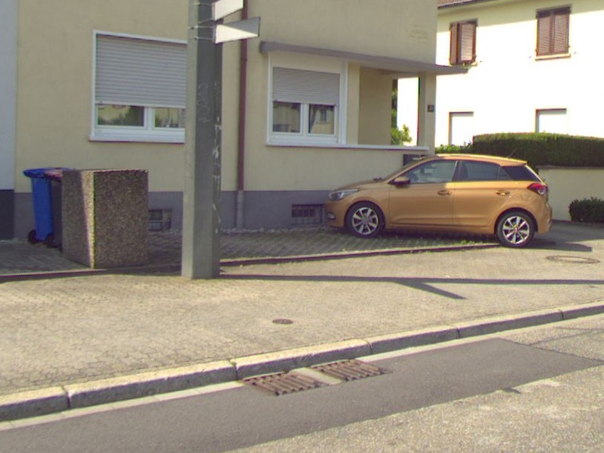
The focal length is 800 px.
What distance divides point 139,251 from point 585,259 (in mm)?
6329

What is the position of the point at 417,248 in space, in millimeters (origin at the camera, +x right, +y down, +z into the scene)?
(1761, 312, 12095)

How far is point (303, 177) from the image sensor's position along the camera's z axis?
49.0ft

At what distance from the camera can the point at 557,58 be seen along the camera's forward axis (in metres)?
24.1

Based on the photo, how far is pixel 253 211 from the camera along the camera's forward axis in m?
14.3

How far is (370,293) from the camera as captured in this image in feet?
28.2

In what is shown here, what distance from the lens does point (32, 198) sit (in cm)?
1157

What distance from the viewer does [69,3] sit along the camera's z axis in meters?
12.1

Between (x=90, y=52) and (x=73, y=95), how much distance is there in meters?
0.70

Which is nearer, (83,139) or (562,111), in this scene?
(83,139)

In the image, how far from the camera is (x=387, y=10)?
1578cm

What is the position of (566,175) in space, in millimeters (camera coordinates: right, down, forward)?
(6639, -1220, 19565)

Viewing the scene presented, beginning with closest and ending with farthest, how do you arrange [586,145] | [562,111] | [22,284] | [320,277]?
1. [22,284]
2. [320,277]
3. [586,145]
4. [562,111]

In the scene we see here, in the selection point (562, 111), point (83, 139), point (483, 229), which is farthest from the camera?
point (562, 111)

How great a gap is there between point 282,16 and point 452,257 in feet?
18.4

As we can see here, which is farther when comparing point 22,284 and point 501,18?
point 501,18

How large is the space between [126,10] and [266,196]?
13.0 ft

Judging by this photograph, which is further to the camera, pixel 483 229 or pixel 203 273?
pixel 483 229

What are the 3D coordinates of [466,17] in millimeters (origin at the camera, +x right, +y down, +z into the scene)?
(5770, -7043, 27194)

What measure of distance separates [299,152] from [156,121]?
8.99 feet

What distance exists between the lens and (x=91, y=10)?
1227 cm

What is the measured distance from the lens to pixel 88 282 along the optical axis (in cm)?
885

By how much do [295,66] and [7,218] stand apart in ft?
18.7
